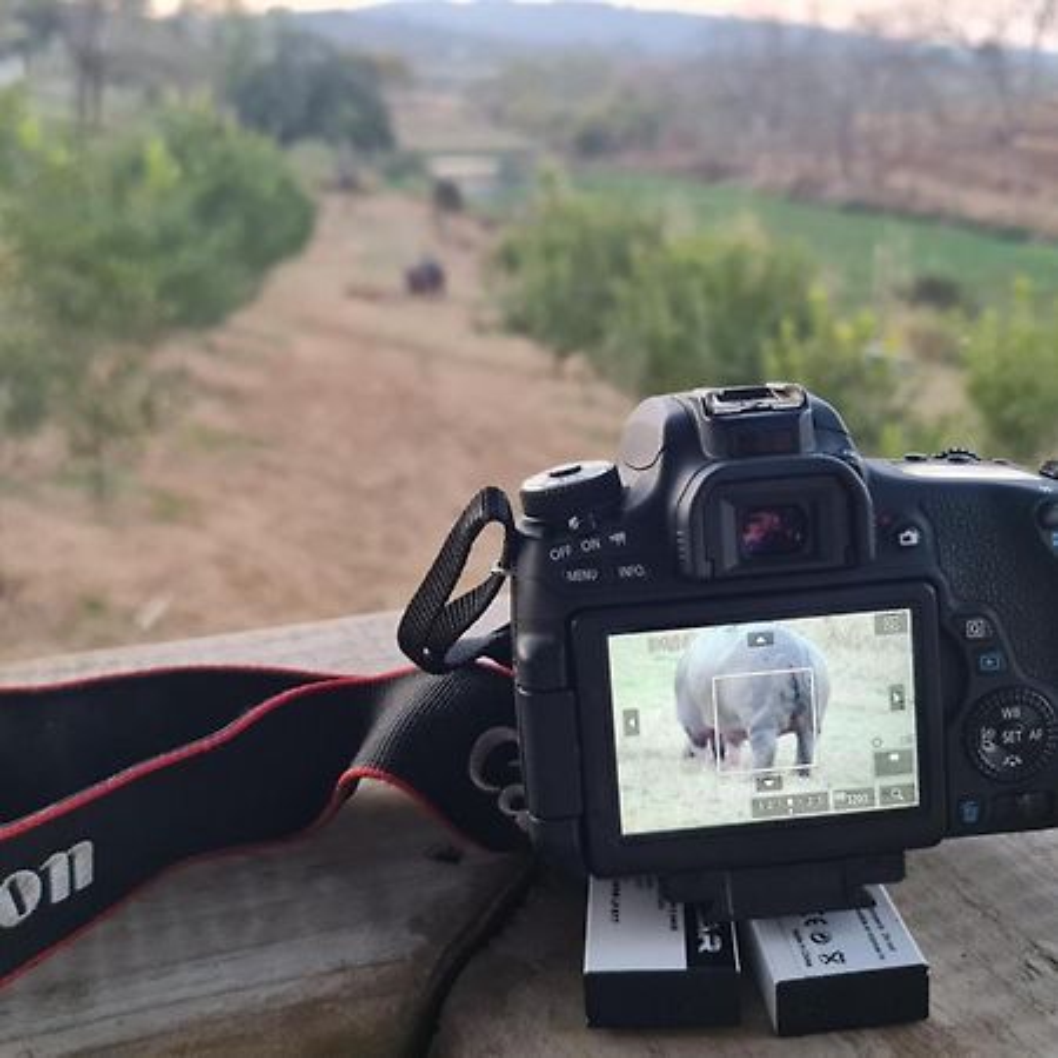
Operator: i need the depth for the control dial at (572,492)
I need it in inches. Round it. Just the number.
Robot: 20
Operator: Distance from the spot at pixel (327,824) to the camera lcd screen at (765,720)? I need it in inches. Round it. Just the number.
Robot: 5
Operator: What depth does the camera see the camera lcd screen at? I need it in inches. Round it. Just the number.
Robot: 20
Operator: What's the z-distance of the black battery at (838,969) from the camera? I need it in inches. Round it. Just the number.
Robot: 19
